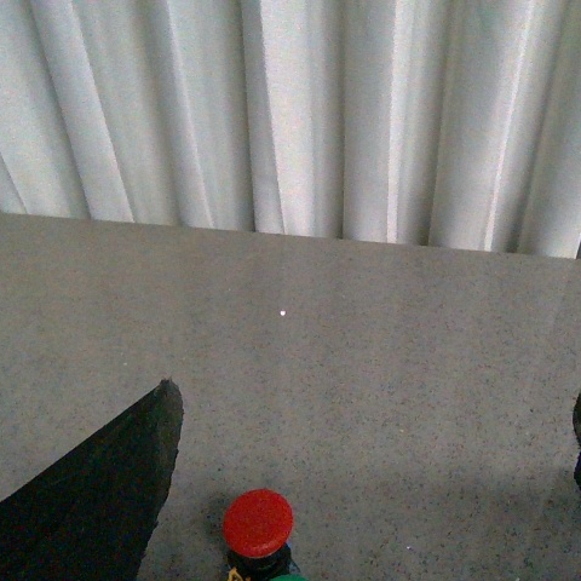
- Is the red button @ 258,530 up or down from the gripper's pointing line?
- Down.
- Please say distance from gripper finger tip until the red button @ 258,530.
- Approximately 0.171 m.
